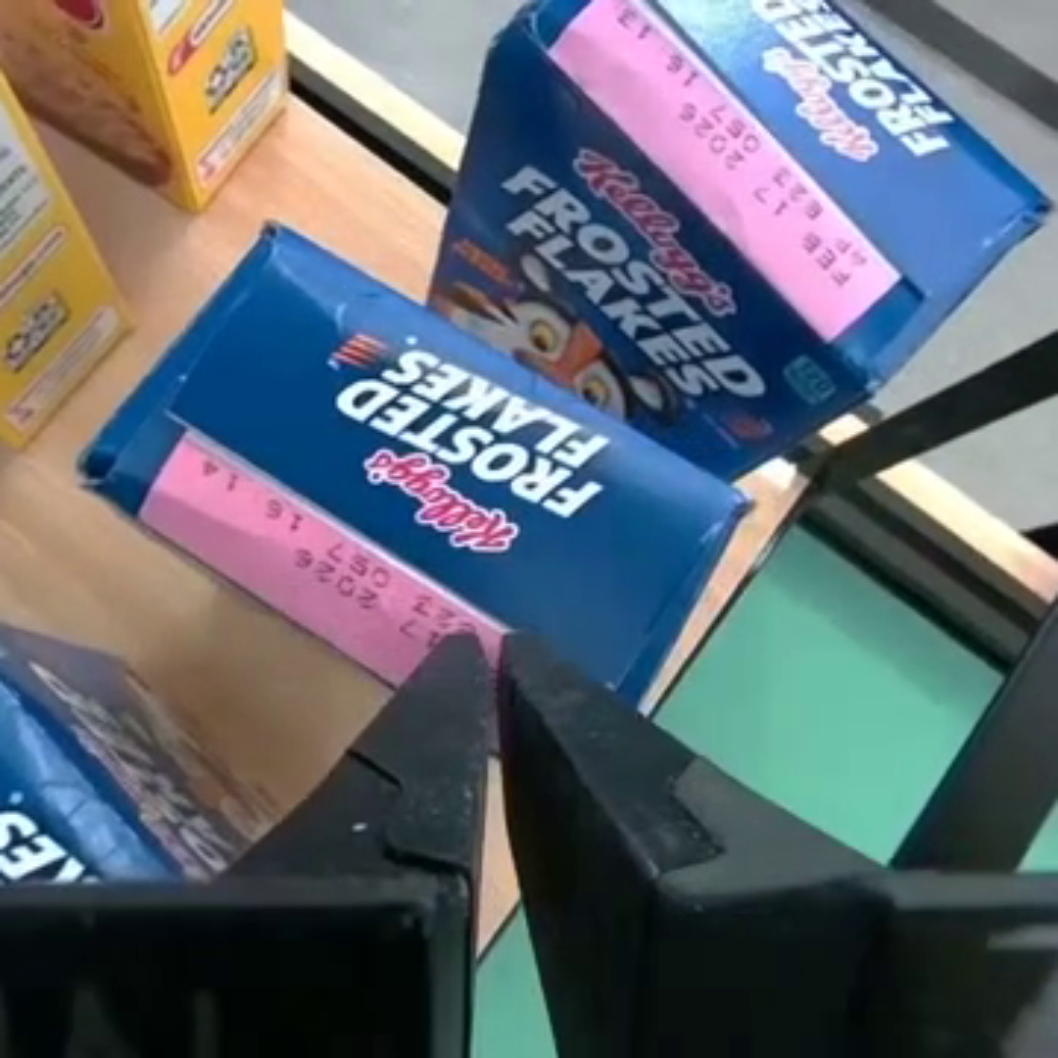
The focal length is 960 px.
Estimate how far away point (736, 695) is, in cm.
27.8
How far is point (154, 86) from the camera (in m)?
0.196
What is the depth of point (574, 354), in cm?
17.6
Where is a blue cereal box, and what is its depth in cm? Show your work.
Location: (380, 474)
Edge pixels: (166, 355), (669, 648)
Size in the image = sqrt((669 - 166)**2 + (648 - 355)**2) = 582 px
Actual size ~ 6.8 cm
Distance = focal length * actual size / size in the image = 960 * 6.8 / 582 = 11.2 cm
